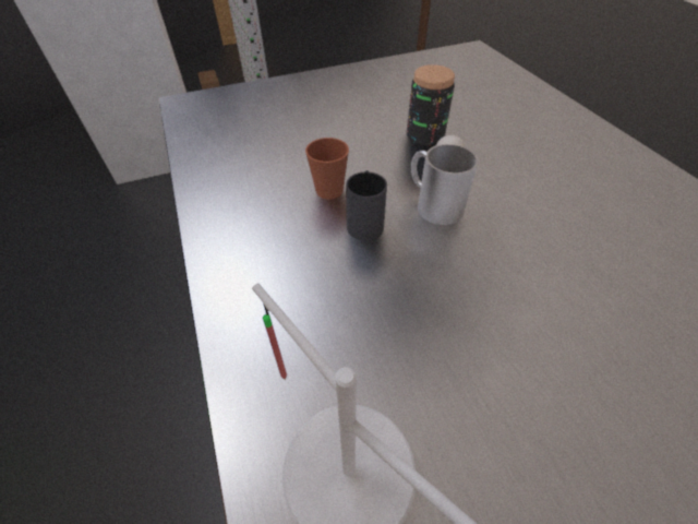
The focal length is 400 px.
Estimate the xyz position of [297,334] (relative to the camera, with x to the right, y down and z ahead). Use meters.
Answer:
(-0.038, 0.053, 0.292)

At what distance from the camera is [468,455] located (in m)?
0.45

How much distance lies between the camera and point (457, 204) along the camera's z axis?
0.66 meters

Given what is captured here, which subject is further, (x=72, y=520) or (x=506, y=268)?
(x=72, y=520)

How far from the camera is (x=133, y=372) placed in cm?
143.3

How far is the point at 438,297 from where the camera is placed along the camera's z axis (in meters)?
0.59

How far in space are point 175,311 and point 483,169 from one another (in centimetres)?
132.0

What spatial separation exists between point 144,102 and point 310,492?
2029mm

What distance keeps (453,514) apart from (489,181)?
654 millimetres

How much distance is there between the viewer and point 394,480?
0.42m

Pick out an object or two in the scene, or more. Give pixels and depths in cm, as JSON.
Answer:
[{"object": "mug", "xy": [444, 186], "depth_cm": 63.2}, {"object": "jar", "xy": [430, 104], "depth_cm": 77.6}, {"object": "pencil", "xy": [274, 345], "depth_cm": 36.3}, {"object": "cup", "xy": [327, 171], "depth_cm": 68.4}]

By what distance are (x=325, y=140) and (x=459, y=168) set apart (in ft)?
0.80

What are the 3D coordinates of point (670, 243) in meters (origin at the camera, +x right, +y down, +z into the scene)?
(0.532, -0.030, 0.658)

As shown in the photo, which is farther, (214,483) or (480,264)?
(214,483)

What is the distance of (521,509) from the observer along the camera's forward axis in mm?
414

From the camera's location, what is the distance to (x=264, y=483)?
1.419 feet

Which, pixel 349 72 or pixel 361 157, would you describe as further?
pixel 349 72

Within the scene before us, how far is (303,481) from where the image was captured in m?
0.42
